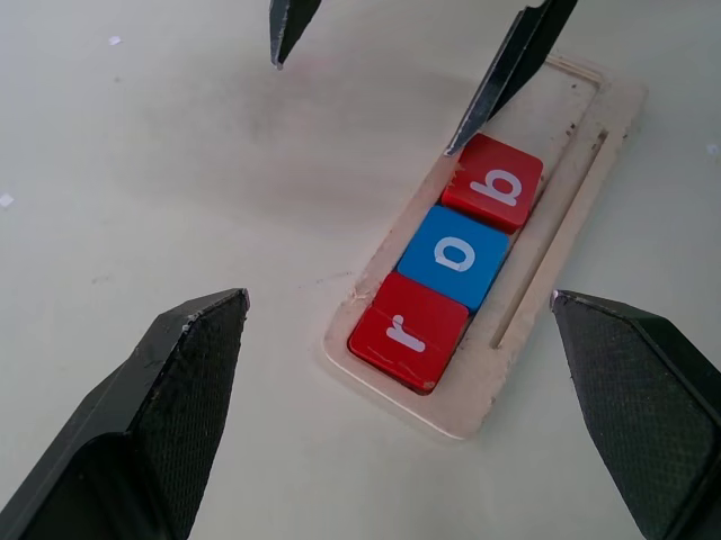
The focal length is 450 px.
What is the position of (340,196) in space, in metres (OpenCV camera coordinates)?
(-0.008, -0.031, 0.182)

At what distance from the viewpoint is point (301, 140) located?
7.62 inches

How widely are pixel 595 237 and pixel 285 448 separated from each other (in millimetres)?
138

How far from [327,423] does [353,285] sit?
4.9 centimetres

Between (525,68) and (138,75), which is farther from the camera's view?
(138,75)

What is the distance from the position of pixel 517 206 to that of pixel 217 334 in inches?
4.88

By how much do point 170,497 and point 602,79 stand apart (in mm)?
223

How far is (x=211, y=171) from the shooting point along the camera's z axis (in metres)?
0.19

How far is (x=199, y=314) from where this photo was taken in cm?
7.8

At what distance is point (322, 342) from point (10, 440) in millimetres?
111

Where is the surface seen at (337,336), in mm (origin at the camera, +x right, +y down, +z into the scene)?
(-8, 23, 155)

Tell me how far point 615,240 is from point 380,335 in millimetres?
100

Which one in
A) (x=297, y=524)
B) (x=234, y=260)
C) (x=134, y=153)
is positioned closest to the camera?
(x=297, y=524)

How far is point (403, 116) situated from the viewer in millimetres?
196

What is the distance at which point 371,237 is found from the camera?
17.5cm

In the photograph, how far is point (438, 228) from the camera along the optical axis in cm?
16.4

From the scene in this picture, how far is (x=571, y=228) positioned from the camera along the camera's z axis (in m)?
0.17

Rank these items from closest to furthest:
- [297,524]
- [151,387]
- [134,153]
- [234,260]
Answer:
1. [151,387]
2. [297,524]
3. [234,260]
4. [134,153]

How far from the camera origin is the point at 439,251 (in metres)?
0.16

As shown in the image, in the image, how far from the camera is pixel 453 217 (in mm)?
165

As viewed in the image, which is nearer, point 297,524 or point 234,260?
point 297,524

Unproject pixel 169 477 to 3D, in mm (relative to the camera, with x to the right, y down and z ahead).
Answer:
(-28, 31, 66)

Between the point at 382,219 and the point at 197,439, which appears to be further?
the point at 382,219
